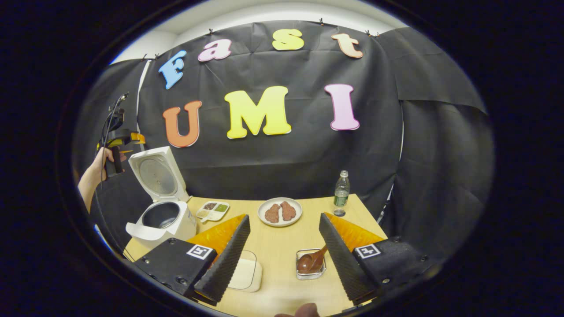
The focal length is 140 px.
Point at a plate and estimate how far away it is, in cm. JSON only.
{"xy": [276, 200], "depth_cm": 70.9}
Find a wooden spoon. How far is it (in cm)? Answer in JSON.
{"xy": [310, 262], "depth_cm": 27.4}
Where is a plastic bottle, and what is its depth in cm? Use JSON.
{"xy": [343, 185], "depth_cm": 52.9}
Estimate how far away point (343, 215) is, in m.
0.556
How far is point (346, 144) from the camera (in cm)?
76.8
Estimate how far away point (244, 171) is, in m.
0.816
